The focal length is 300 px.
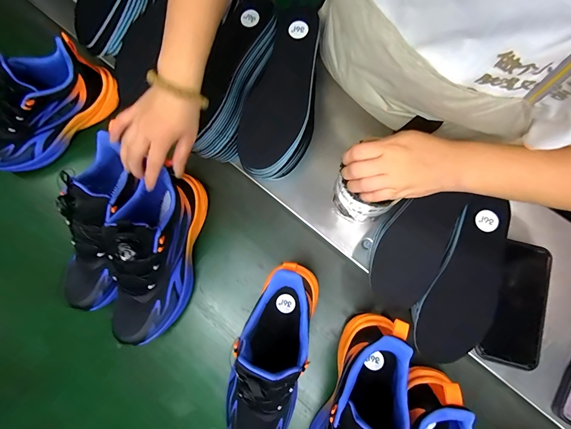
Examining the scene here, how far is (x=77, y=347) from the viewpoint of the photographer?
0.498 metres

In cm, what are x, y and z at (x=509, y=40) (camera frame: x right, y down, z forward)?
(13.7, -10.6, 18.4)

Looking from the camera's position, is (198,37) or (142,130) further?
(142,130)

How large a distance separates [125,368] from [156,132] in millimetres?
373

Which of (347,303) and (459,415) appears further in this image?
(347,303)

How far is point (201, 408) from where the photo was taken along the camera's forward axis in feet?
1.481

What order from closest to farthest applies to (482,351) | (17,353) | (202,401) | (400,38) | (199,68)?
(400,38) → (199,68) → (482,351) → (202,401) → (17,353)

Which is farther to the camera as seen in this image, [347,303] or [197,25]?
[347,303]

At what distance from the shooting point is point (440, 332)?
0.366 metres

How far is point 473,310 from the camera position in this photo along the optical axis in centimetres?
36.5

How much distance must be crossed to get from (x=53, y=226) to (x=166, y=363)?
954 mm

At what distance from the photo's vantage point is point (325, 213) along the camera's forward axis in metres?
0.538

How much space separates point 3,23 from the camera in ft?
3.907

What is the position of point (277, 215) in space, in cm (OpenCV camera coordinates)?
(-1.4, 0.1, 49.3)

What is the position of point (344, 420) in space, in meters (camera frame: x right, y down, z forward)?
(0.063, 0.221, 0.323)

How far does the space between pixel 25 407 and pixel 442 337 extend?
644 mm

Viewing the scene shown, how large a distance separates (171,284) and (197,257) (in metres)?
0.063

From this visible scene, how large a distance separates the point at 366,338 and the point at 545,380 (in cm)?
23.8

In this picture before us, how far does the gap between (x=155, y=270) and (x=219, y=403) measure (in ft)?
0.738

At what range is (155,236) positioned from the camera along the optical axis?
38.5 centimetres

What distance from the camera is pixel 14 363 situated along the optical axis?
505 millimetres

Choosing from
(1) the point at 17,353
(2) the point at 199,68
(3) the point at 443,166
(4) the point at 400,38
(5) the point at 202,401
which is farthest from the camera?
(1) the point at 17,353

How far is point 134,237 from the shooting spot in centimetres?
37.2
